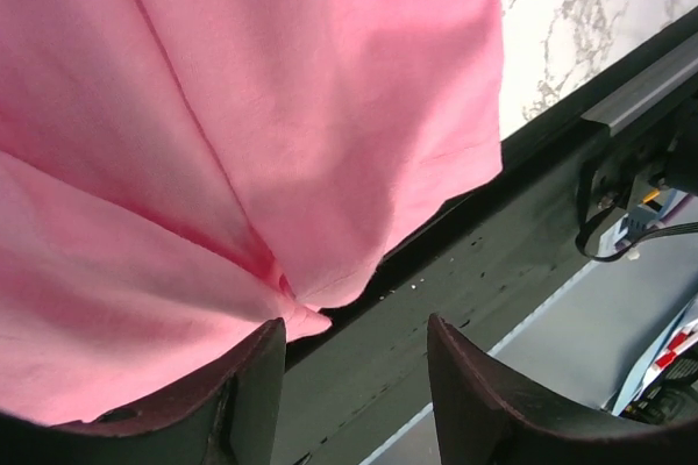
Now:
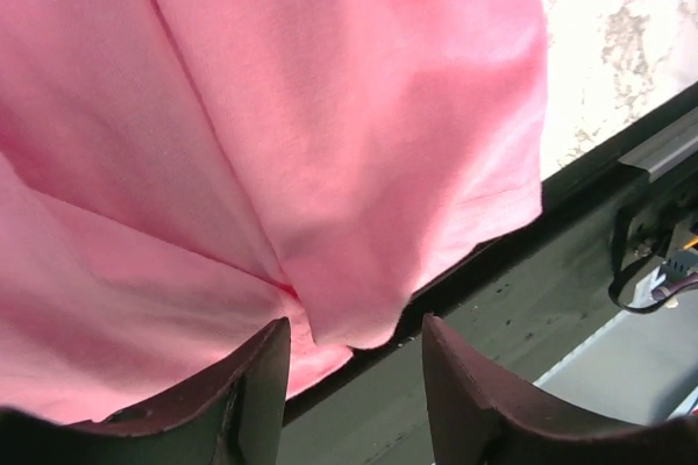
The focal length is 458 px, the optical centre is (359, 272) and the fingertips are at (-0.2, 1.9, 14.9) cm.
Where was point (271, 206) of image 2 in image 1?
[240, 165]
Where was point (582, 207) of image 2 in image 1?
[548, 161]
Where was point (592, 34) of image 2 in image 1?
out of view
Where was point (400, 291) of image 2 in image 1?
[372, 248]
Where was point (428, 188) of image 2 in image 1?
[391, 147]
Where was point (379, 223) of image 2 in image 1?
[346, 182]
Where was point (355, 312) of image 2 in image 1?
[330, 267]
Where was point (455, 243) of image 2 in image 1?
[421, 201]
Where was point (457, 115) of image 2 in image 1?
[416, 73]
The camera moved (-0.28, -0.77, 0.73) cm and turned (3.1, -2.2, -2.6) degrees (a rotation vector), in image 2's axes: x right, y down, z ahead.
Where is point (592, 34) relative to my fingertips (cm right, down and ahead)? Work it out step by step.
In image 1: out of view, so can't triangulate
Estimated depth ≈ 17.6 cm
Right of the camera ≈ 9.1 cm
Down from the camera ≈ -9.3 cm
Offset = (right, down, depth) - fingertips = (9.1, -9.3, 17.6) - (-0.2, 1.9, 14.9) = (9.3, -11.2, 2.7) cm
Between the fingers? no
